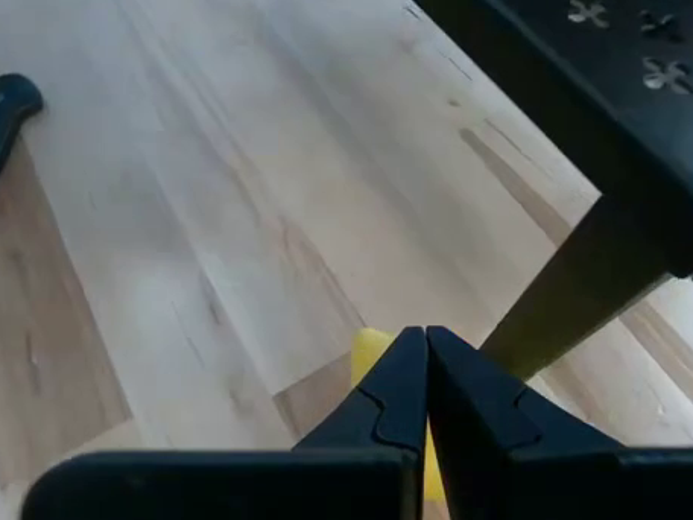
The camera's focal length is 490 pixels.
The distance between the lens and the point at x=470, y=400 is 6.9 centimeters.
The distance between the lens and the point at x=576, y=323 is 9.5 centimeters.
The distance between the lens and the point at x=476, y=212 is 21.9 centimeters.
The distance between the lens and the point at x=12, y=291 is 20.3 centimeters.
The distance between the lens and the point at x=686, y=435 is 17.2 centimeters.
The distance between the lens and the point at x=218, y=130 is 24.2 centimeters.
